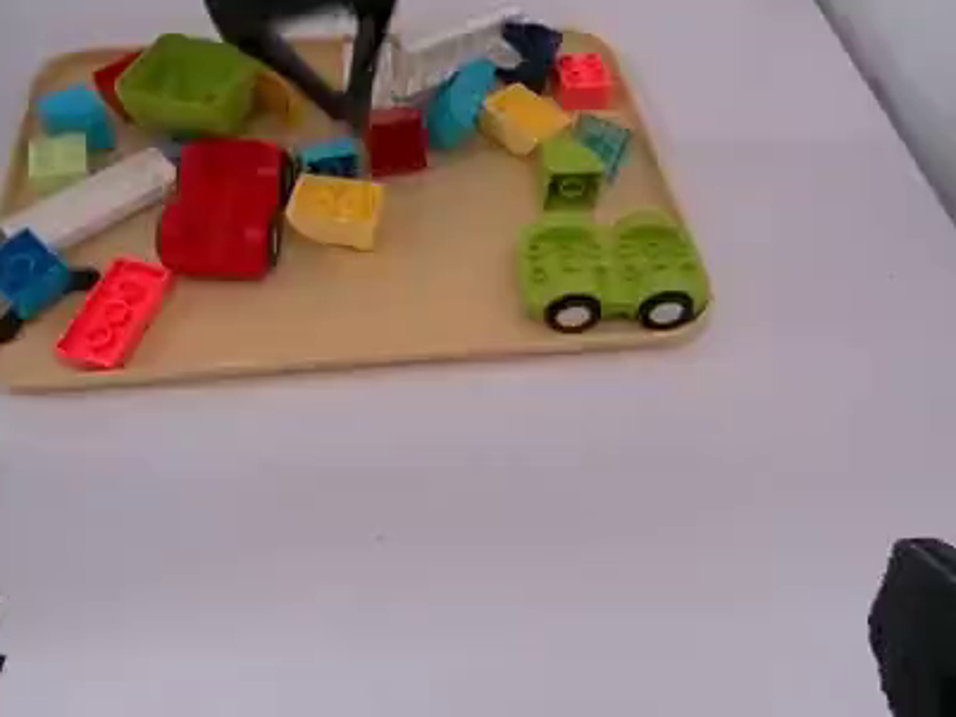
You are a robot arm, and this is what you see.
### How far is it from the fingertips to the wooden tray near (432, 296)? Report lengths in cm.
40.1 centimeters

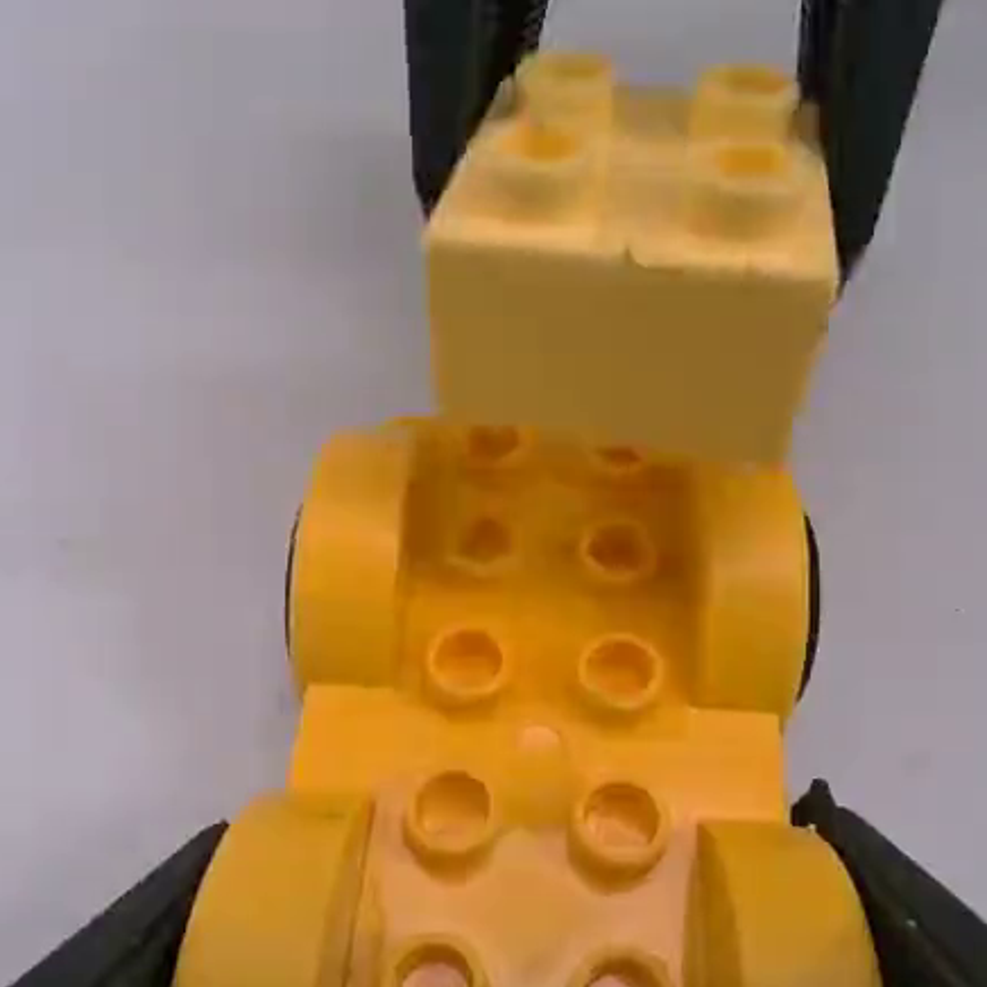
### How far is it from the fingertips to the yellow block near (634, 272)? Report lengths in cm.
6.2 centimeters

